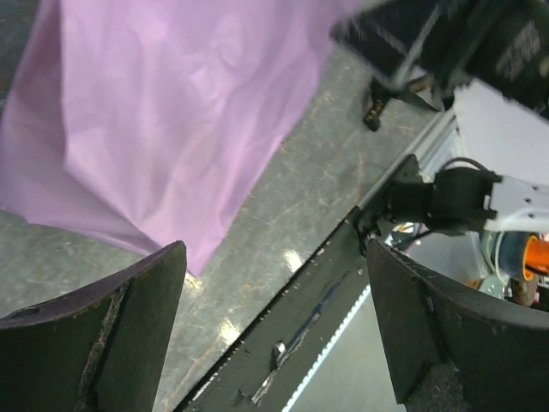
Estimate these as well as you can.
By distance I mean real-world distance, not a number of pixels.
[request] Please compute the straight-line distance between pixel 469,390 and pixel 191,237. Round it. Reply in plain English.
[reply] Somewhere around 0.21m.
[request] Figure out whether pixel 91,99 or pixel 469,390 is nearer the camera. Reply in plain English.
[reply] Pretty sure it's pixel 469,390.
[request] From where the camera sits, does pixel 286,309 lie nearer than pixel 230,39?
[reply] No.
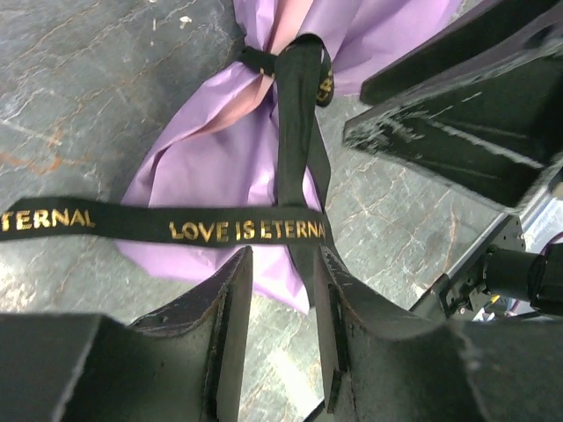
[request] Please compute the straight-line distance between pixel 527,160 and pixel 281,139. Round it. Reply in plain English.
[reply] Somewhere around 0.12m.
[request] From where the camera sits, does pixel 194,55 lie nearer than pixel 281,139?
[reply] No.
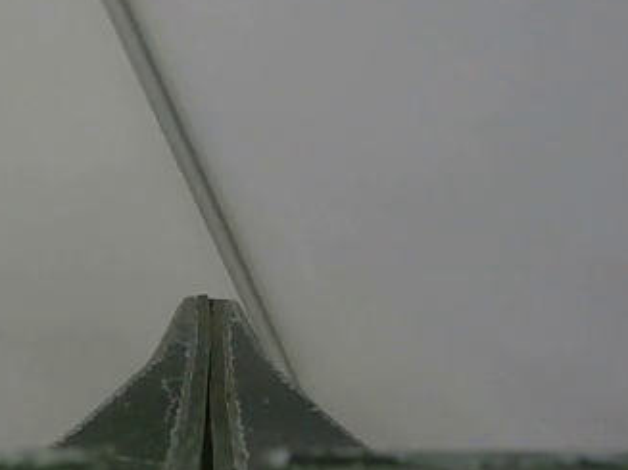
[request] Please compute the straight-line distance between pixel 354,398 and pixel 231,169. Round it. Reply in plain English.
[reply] Somewhere around 0.29m.
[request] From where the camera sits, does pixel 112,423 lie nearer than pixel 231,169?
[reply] Yes.
